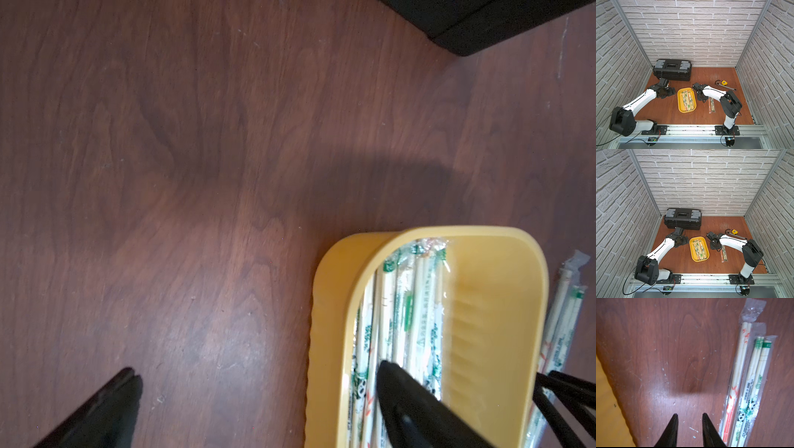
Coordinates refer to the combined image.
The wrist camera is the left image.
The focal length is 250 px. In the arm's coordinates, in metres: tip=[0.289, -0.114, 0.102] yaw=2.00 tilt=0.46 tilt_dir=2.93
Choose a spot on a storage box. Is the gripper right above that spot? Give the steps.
Storage box: at (483, 294)
Spot straight below the gripper: (227, 289)
Error right in the picture ≈ 0.207 m
Error up in the picture ≈ -0.013 m
Picture right, in the arm's axes = (cos(yaw), sin(yaw)) = (cos(2.00), sin(2.00)) = (-0.416, 0.909)
Picture up, in the arm's axes = (-sin(yaw), cos(yaw)) = (-0.909, -0.416)
Move = error right · picture right + error up · picture up = 0.207 · (-0.416, 0.909) + (-0.013) · (-0.909, -0.416) = (-0.074, 0.194) m
Target = tip + move = (0.289, -0.114) + (-0.074, 0.194) = (0.215, 0.080) m
Length of the move = √((-0.074)² + 0.194²) = 0.208 m
Lined up (within 0.02 m)? 0.208 ≥ 0.02, so no
